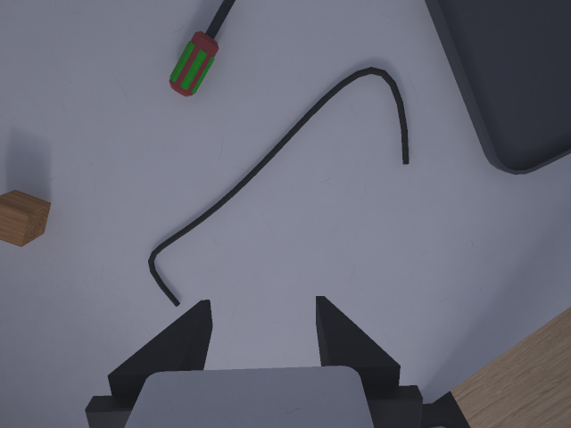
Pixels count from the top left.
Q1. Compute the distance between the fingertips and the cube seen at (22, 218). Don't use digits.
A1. Twenty-two centimetres

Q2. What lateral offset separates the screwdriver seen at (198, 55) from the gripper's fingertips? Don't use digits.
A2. Five centimetres to the left

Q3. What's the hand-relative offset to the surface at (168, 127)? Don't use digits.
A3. Eight centimetres to the left, six centimetres up, fifteen centimetres forward

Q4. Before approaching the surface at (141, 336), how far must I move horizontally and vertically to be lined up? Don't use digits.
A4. Twelve centimetres to the left, thirteen centimetres down

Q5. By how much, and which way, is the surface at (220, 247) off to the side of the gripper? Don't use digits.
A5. Four centimetres to the left

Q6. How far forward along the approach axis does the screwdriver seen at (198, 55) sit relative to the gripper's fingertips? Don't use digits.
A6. Fourteen centimetres

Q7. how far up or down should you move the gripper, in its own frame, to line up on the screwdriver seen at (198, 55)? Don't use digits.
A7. Eleven centimetres up

